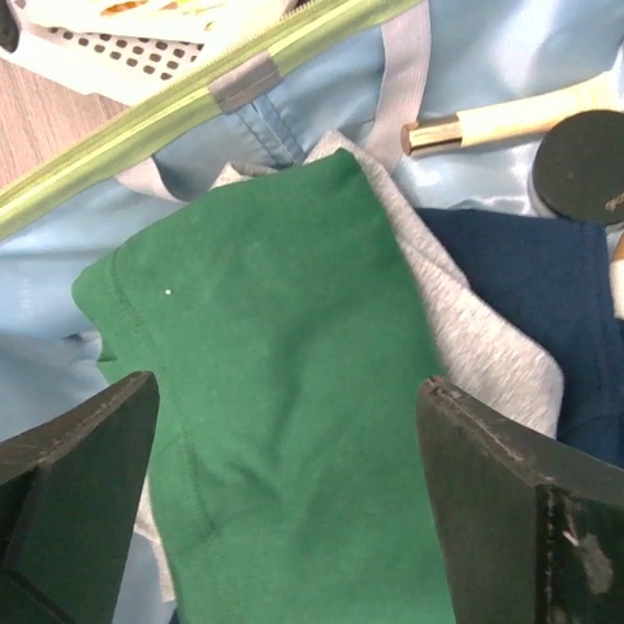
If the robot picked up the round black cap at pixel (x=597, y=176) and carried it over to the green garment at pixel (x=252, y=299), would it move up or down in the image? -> Down.
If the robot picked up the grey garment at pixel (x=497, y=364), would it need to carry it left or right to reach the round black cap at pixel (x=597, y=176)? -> Right.
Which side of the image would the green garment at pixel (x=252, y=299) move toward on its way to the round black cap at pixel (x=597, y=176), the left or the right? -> Right.
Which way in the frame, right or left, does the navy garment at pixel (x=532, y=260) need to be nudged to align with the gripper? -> Left.
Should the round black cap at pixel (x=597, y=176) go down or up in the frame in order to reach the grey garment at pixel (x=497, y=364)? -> Down.
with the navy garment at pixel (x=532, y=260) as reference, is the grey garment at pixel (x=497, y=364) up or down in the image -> Down.
